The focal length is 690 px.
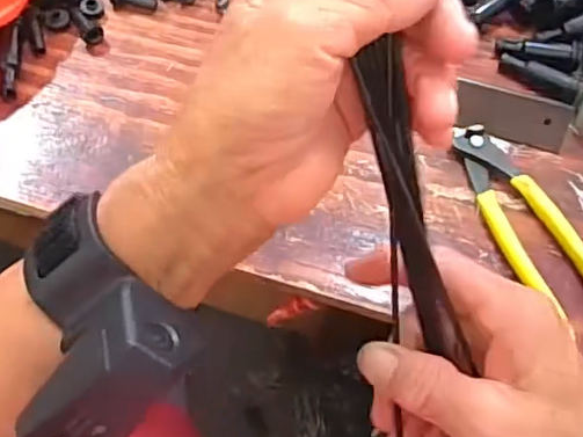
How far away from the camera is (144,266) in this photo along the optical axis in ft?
0.809

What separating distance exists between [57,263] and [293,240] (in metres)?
0.248

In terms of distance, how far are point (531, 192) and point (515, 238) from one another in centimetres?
4.0

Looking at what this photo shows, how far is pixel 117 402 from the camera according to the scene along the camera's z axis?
0.726 ft

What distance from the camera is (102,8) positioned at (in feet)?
1.815

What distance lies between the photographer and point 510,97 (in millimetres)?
525

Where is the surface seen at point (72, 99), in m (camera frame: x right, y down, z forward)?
(-0.170, -0.093, 0.525)

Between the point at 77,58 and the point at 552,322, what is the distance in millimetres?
413

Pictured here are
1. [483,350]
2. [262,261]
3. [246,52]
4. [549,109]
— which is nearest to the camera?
[246,52]

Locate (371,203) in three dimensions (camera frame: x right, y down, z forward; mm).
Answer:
(57, -11, 499)

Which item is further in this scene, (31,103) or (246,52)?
(31,103)

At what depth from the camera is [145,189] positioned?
0.785 ft

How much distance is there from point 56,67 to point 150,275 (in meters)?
0.345

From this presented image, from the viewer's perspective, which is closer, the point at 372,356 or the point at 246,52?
the point at 246,52

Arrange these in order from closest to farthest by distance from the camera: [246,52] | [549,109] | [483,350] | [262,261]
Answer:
[246,52] < [483,350] < [262,261] < [549,109]

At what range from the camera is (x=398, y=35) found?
0.850 ft

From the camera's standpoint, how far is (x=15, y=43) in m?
0.526

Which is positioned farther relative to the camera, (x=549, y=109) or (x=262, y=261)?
(x=549, y=109)

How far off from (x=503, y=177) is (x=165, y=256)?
12.97 inches

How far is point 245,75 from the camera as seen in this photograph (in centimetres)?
22.1

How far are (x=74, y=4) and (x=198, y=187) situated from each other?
388 mm

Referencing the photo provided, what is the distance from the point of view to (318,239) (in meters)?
0.482

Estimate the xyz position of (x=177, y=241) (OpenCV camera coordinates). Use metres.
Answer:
(-0.040, 0.008, 0.244)
